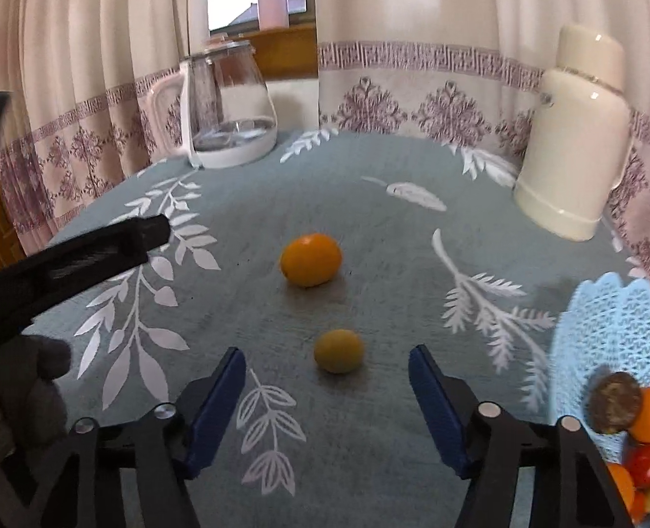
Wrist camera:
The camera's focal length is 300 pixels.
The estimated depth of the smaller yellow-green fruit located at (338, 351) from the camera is 6.3 inches.
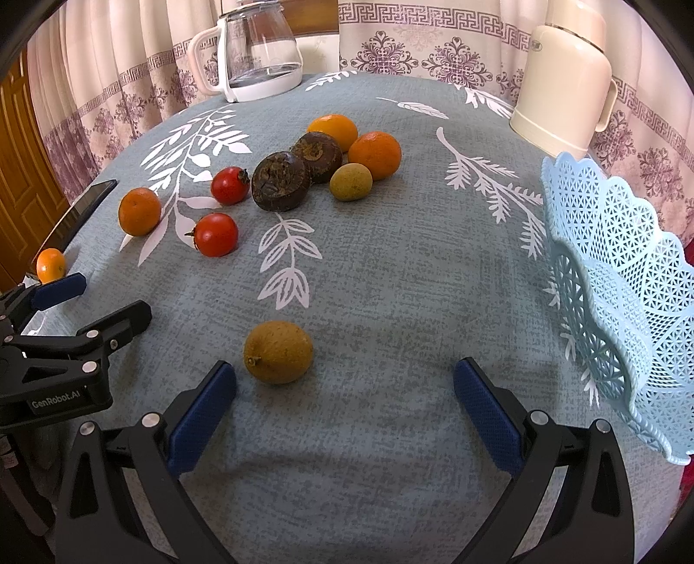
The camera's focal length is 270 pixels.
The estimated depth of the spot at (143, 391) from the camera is 3.9 inches.
